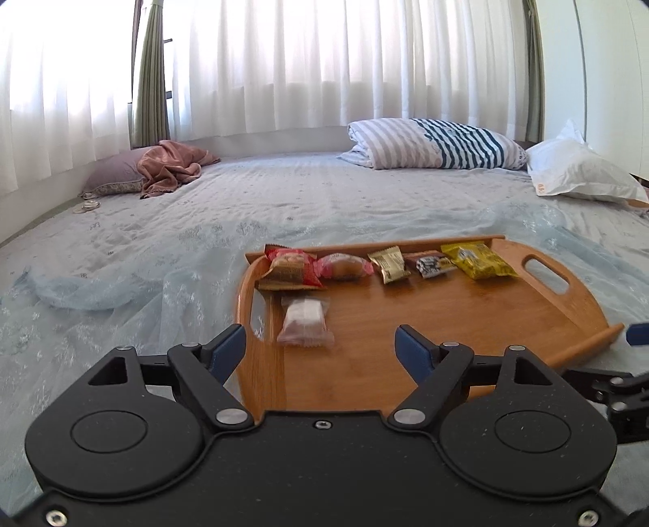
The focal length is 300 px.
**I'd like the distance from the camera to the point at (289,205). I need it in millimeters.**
approximately 650mm

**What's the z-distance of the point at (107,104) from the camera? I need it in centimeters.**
approximately 95.5cm

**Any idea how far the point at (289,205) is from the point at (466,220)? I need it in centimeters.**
approximately 36.8cm

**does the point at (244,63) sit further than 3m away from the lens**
nope

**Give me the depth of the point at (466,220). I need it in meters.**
approximately 0.524m

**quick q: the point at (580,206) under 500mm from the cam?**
nope

